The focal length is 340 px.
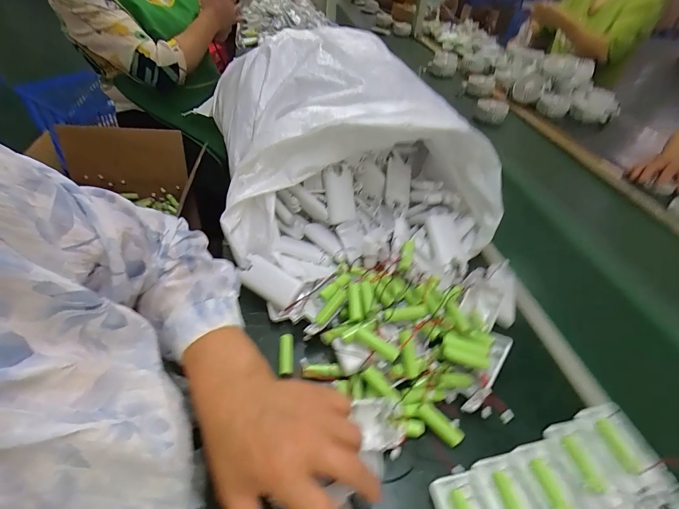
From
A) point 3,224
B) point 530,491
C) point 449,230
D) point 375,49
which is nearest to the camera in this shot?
point 3,224

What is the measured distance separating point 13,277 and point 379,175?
48.8 cm

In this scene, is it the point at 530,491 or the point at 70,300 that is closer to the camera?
the point at 70,300

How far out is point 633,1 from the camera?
123.7 centimetres

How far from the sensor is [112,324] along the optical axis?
9.27 inches

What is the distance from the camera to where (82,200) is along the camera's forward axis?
25.6cm

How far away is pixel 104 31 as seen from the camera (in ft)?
2.592

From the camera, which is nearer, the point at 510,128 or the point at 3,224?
the point at 3,224

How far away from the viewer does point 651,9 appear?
45.29 inches

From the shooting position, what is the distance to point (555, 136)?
2.876ft

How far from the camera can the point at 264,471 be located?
245mm

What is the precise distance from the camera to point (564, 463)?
1.088 feet

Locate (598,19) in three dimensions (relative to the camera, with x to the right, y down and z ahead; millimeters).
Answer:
(1069, -971, 1405)

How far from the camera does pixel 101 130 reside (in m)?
0.733

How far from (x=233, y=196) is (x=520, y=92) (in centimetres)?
118.3

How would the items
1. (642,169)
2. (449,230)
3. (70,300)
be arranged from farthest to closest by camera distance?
(642,169) → (449,230) → (70,300)

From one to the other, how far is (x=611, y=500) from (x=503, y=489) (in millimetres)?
99

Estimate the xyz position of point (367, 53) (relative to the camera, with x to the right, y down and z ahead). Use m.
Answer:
(0.050, -0.360, 0.609)

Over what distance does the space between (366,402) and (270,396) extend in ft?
0.336

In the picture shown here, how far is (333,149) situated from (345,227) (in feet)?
0.399

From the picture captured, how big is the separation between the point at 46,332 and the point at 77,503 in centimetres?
9.9

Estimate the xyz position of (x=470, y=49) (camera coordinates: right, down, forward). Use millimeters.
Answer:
(570, -895, 1484)

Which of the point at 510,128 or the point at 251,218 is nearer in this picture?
the point at 251,218
